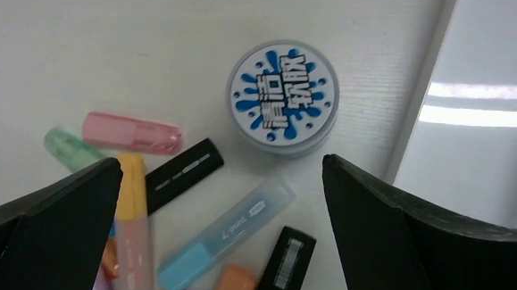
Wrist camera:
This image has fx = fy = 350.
If the gripper moves 0.9 in forward, will its fingertips overshoot the round jar at x=281, y=100?
No.
Image-space vertical direction needed to move the round jar at x=281, y=100 onto the highlighter at x=250, y=214: up or down?
down
Determine whether the highlighter at x=250, y=214 lies to the right or left of the gripper in image coordinates.
right
Along the horizontal axis, does the gripper sit right of the round jar at x=281, y=100?
No.
